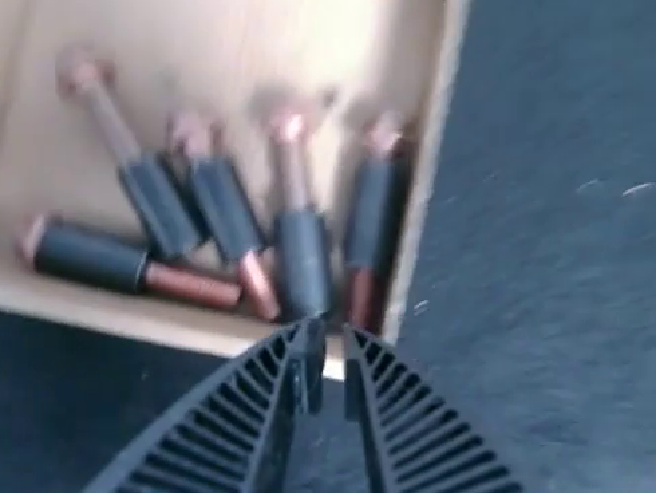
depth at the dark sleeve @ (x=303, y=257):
20.3 centimeters.
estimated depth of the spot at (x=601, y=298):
21.4 centimeters.
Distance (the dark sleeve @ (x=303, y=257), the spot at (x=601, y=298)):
10.7 centimeters.
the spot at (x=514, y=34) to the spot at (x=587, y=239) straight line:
7.7 centimeters.
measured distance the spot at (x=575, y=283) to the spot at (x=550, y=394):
4.1 centimeters.
